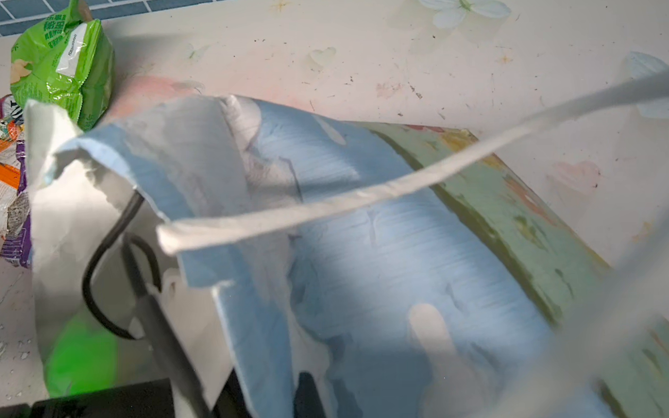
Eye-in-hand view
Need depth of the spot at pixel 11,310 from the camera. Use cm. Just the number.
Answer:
33.7
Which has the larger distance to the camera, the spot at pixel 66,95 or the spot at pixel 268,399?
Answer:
spot at pixel 66,95
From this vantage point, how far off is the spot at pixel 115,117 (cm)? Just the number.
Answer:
45.1
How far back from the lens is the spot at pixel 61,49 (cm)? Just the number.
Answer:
37.5
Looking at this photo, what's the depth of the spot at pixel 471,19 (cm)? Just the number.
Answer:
45.9
